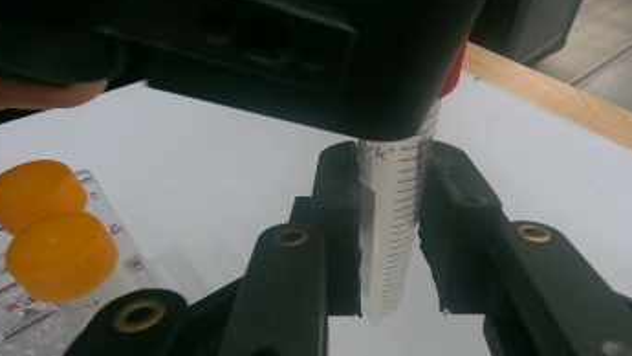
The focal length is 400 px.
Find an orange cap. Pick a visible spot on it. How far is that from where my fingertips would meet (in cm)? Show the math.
Where the fingertips would meet: at (392, 203), depth: about 11.2 cm
Orange cap: at (63, 250), depth: about 9.3 cm
Ahead = object depth - fingertip depth = 9.3 - 11.2 = -1.9 cm
Right of the fingertips: about -7.9 cm
Down from the fingertips: about 1.0 cm
Straight-line distance = sqrt(ahead^2 + right^2 + down^2) = sqrt((-1.9)^2 + (-7.9)^2 + 1.0^2) = 8.2 cm
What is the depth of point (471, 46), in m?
0.495
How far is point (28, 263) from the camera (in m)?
0.091
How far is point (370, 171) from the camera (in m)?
0.085
